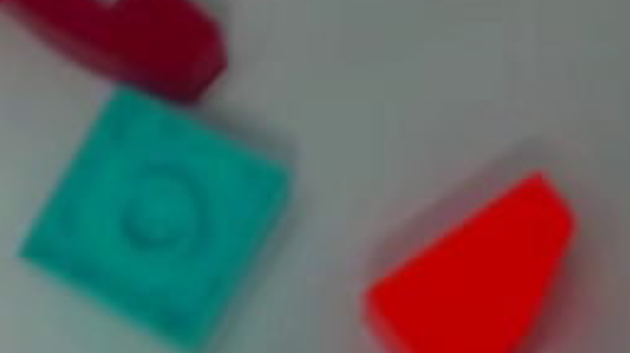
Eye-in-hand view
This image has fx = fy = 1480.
Is the teal block at (x=163, y=209) more than 0.01 m wide? True or false?
True
Would the teal block at (x=163, y=209) need to be nudged right or left to be horizontally centred in the image?
right
